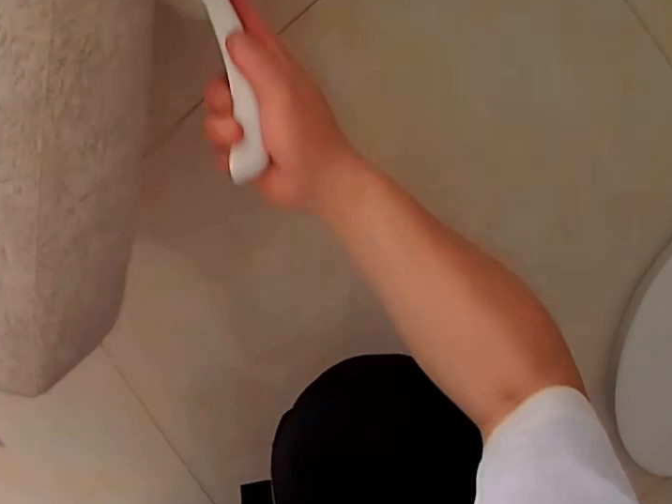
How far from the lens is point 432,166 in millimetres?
693

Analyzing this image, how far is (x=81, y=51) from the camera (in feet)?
1.00

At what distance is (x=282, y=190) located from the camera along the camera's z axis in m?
0.36

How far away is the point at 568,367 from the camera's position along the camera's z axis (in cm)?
34.5

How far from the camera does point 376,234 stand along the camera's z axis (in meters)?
0.36

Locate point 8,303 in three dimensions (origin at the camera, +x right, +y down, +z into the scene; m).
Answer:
(-0.206, 0.039, 0.327)

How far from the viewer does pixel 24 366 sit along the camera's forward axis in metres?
0.35

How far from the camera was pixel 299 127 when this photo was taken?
0.34 meters

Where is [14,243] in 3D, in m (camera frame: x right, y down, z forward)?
(-0.195, -0.001, 0.314)

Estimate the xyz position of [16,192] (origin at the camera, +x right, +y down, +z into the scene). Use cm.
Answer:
(-18.9, -3.3, 30.4)

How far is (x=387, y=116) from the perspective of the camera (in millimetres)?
673

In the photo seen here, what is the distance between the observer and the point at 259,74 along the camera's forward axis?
0.34m
